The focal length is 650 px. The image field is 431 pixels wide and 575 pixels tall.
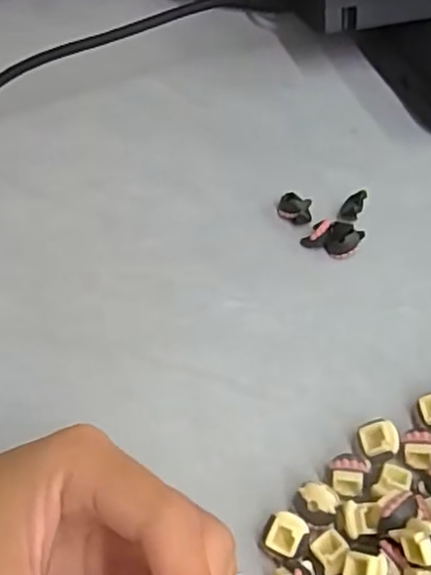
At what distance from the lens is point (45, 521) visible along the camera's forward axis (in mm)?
183

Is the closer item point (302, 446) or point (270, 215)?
point (302, 446)

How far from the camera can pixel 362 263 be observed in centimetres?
30.4

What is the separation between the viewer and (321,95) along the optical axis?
366 millimetres

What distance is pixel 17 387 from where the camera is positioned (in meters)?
0.279

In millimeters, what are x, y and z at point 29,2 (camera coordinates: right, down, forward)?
(-118, -182, 430)

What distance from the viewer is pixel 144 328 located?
291 millimetres

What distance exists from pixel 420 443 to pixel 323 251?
10.4cm

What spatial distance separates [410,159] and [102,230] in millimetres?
162

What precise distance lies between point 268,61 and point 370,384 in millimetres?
212

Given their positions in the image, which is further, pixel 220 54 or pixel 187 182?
pixel 220 54

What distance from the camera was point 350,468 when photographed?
0.776ft

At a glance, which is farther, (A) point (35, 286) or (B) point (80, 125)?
(B) point (80, 125)

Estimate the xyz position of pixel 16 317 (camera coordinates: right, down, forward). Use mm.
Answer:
(-89, 14, 296)

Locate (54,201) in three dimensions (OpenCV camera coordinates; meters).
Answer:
(-0.081, -0.043, 0.335)

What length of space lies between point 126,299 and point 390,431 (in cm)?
13.1

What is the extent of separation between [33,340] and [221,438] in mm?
95

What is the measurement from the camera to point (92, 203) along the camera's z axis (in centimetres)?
33.3

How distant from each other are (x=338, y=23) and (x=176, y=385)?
0.696 ft

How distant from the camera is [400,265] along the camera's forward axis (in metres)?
0.302

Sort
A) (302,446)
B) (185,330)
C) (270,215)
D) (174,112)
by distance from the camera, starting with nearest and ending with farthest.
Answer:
1. (302,446)
2. (185,330)
3. (270,215)
4. (174,112)

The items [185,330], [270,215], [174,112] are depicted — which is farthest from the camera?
[174,112]

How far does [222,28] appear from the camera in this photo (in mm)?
403
